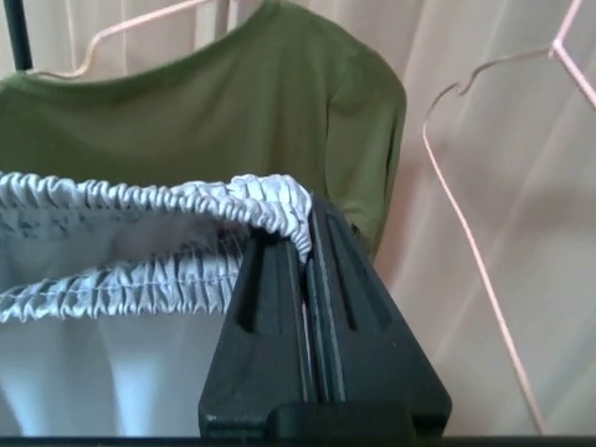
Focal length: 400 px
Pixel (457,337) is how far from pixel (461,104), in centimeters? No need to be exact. roughly 34 centimeters
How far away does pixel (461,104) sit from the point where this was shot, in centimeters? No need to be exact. roughly 44 centimeters
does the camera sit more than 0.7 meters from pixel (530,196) no
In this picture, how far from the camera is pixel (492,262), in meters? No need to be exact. roughly 0.52 meters
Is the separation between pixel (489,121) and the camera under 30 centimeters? no
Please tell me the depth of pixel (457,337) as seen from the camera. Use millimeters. roughly 602 millimeters
